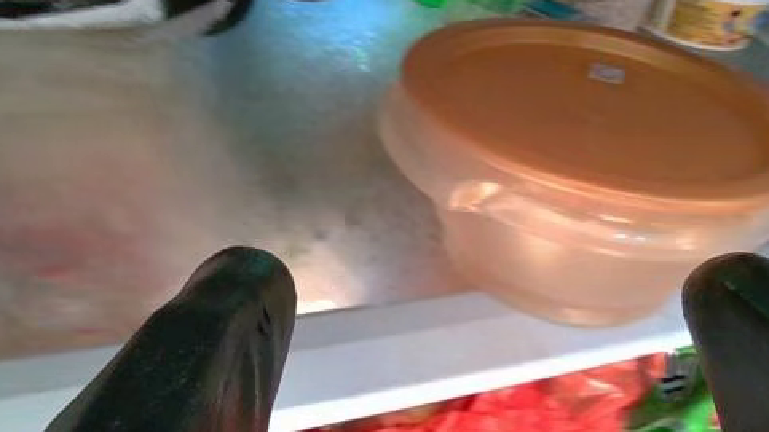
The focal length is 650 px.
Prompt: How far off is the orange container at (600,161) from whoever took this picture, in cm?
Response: Roughly 18 centimeters.

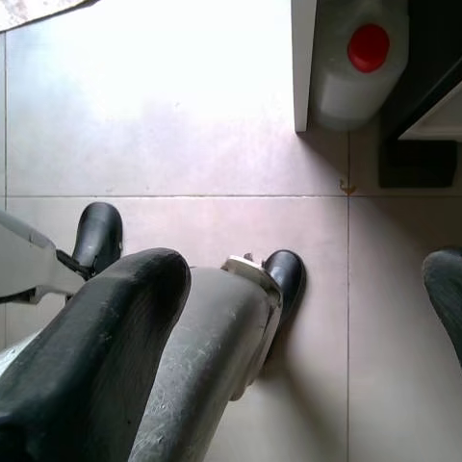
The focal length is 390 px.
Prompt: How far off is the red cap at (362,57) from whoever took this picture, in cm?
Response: Roughly 39 centimeters.

